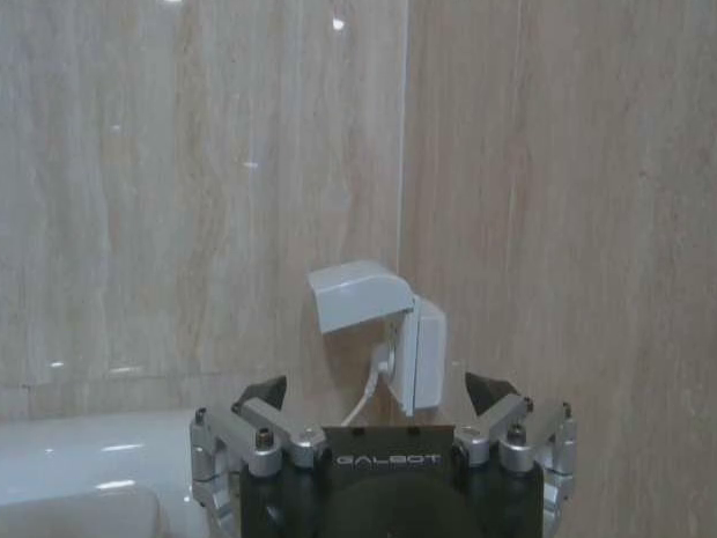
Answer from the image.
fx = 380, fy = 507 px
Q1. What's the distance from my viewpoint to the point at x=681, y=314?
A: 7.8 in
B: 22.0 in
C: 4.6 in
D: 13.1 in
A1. A

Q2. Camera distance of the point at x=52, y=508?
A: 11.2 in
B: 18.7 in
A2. A

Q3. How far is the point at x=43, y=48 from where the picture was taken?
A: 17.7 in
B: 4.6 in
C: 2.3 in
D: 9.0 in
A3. A

